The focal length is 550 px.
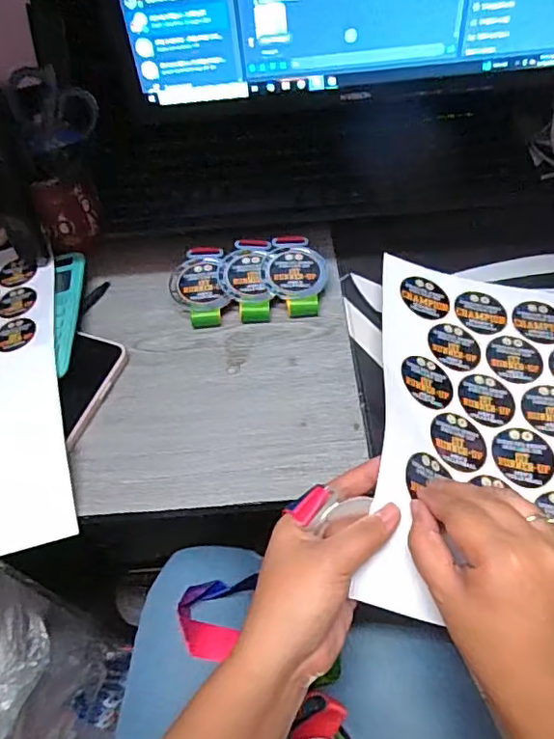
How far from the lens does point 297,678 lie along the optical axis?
12.03 inches

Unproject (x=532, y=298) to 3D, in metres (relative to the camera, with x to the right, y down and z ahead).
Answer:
(0.225, -0.062, 0.483)

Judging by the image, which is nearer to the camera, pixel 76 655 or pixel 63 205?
pixel 63 205

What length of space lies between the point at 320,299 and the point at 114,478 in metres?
0.24

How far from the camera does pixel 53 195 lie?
49.9 cm

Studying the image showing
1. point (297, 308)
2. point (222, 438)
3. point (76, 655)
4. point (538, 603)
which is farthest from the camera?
point (76, 655)

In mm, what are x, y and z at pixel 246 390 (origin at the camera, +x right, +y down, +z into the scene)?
(-25, 17, 457)

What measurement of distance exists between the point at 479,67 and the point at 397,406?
355 millimetres

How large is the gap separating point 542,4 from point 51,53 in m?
0.43

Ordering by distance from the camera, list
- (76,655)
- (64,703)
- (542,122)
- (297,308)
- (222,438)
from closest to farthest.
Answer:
(222,438) < (297,308) < (542,122) < (76,655) < (64,703)

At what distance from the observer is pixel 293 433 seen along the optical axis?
0.43 m

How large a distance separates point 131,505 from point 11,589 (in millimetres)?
237

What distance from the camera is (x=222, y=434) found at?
436mm

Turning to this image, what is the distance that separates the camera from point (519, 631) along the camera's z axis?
27.0 cm

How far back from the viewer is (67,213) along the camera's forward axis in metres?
0.51

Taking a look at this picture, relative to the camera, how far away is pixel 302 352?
0.47 m

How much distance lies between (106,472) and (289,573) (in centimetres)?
17.2

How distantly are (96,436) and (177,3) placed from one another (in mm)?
379

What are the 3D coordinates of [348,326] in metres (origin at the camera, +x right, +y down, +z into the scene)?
(0.064, -0.038, 0.486)

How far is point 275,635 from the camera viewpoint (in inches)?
11.71

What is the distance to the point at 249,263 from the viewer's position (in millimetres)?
506

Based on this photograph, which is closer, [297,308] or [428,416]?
[428,416]
